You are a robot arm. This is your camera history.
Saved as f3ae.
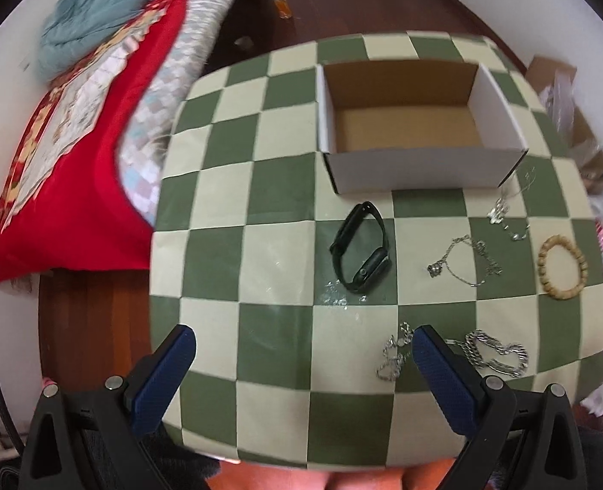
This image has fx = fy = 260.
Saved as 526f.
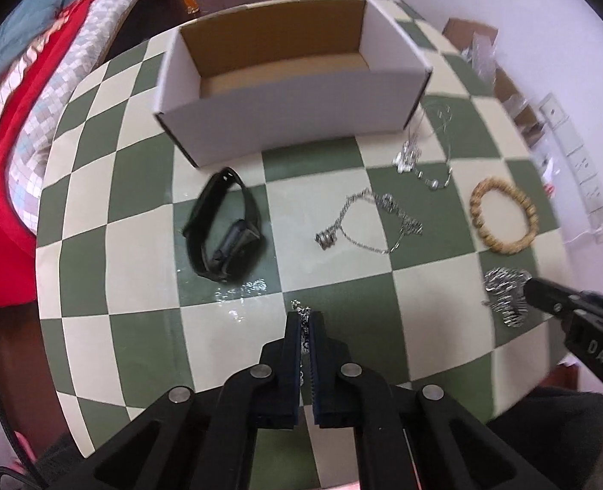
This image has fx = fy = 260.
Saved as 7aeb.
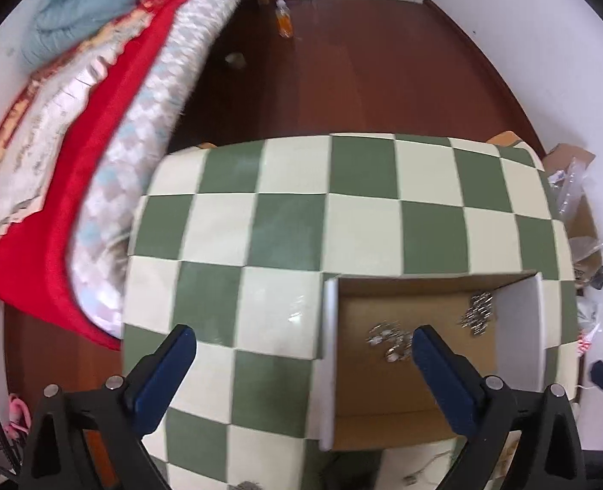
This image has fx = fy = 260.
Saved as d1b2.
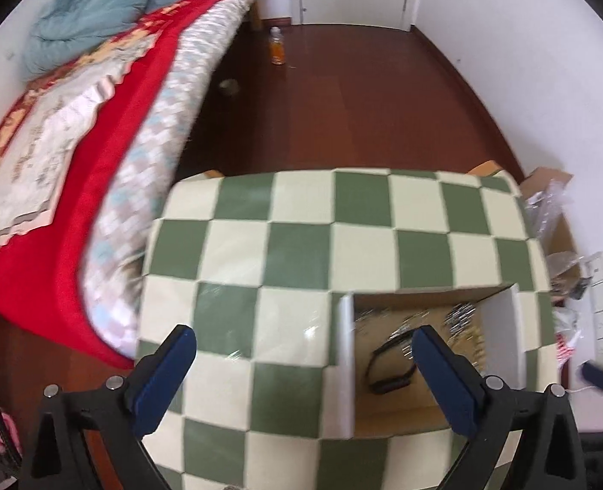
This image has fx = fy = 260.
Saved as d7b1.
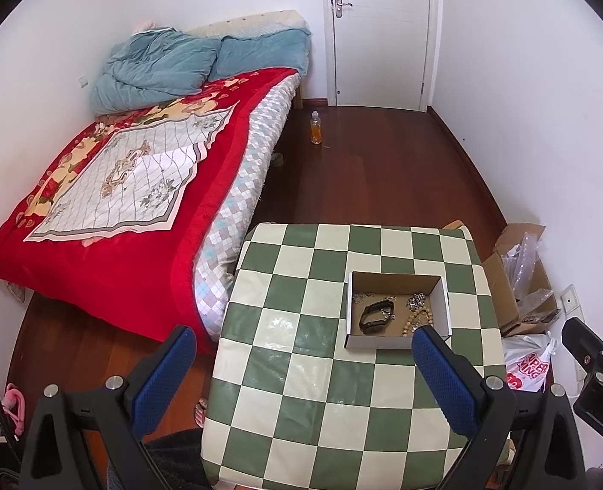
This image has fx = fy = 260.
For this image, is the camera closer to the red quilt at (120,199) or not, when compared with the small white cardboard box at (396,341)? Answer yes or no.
no
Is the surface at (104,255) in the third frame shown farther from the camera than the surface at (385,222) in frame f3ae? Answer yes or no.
yes
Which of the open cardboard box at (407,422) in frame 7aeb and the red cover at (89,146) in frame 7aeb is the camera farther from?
the red cover
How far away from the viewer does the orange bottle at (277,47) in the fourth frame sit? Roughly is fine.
about 111 cm
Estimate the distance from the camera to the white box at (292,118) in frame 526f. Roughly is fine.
about 16 cm
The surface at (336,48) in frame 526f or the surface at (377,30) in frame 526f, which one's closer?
the surface at (377,30) in frame 526f
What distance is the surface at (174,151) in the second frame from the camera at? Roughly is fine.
about 20 cm
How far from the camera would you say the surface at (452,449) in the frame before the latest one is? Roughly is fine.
about 19 cm
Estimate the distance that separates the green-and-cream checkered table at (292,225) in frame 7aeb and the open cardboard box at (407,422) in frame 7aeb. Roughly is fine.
about 21 cm
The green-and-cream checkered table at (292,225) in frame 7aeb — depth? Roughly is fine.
about 26 cm
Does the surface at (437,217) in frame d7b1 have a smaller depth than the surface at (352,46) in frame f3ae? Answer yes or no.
no
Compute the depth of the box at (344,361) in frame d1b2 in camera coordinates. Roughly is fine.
about 18 cm
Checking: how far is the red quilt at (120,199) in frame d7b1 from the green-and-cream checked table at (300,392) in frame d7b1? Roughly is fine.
about 80 cm
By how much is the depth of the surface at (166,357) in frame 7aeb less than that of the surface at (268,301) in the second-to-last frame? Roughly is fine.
19 cm
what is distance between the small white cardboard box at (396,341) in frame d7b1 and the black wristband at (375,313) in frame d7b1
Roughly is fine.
about 9 cm
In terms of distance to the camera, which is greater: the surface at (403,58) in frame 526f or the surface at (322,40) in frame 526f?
the surface at (322,40) in frame 526f
